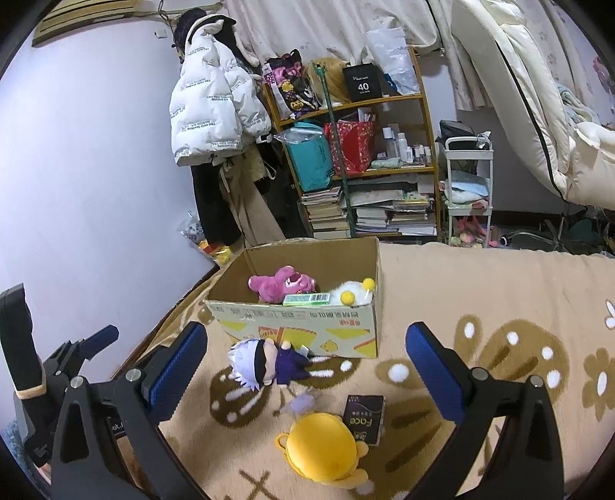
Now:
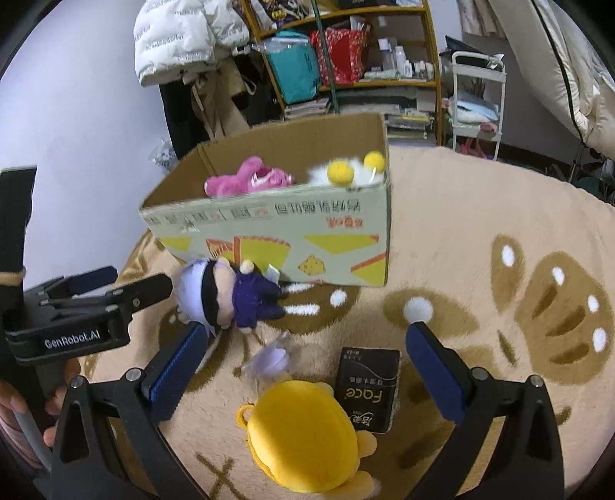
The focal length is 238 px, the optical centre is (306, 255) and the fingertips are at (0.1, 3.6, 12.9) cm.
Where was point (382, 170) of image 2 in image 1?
[372, 290]
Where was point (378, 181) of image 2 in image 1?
[368, 301]
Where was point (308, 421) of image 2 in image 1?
[325, 435]
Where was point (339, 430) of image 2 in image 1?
[345, 439]
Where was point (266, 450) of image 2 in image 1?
[297, 457]
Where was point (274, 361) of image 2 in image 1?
[304, 403]
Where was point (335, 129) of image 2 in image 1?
[346, 249]
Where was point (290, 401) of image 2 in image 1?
[315, 423]
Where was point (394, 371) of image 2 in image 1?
[380, 408]
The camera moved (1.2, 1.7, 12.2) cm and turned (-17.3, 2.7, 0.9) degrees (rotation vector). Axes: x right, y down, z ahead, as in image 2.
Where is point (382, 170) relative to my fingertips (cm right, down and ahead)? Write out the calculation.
Match in image 1: (372, 290)
Lens distortion: too large to triangulate
Depth by eye ≈ 15.3 cm
Right of the camera ≈ 5.3 cm
Down from the camera ≈ -5.9 cm
From the fingertips = (right, down, depth) - fingertips = (5.3, -5.9, 15.3) - (0.1, 3.6, 12.9) = (5.2, -9.5, 2.4) cm
Between the fingers? no
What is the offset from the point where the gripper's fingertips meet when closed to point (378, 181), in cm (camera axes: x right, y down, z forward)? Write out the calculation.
Match in image 1: (368, 301)
Lens distortion: too large to triangulate
Depth by eye ≈ 12.8 cm
Right of the camera ≈ 4.1 cm
Down from the camera ≈ -4.3 cm
From the fingertips = (right, down, depth) - fingertips = (4.1, -4.3, 12.8) - (0.1, 3.6, 12.9) = (4.0, -7.9, -0.1) cm
Between the fingers? no
